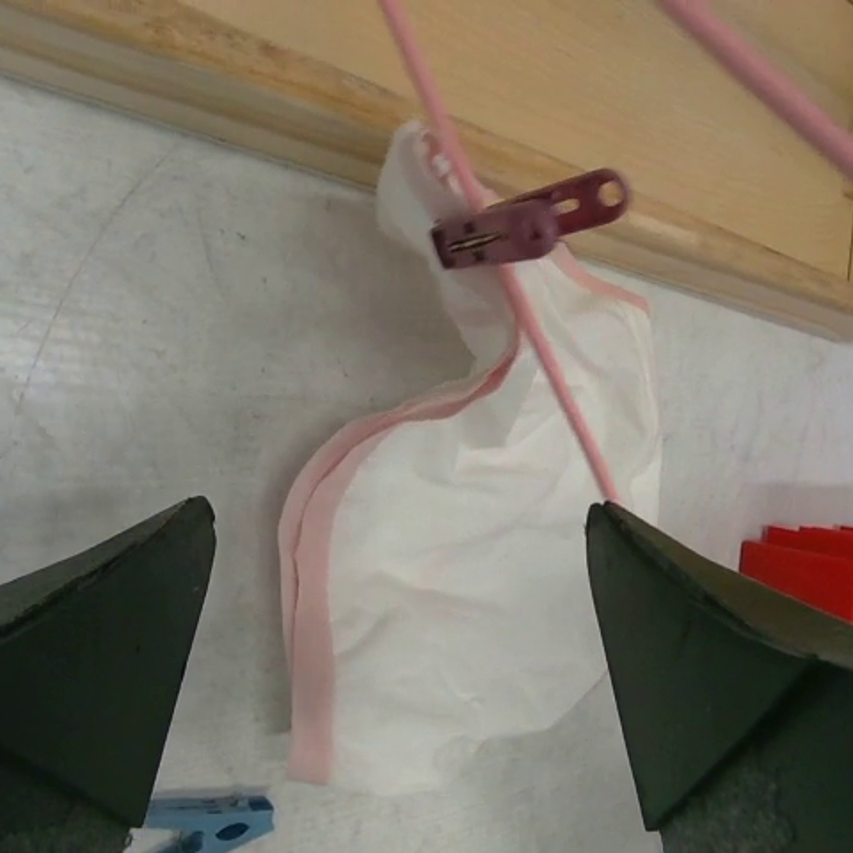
Need to know: does aligning with the blue clip at pixel x=214, y=825 require a leftward move of the jaws?
(A) No
(B) Yes
-> B
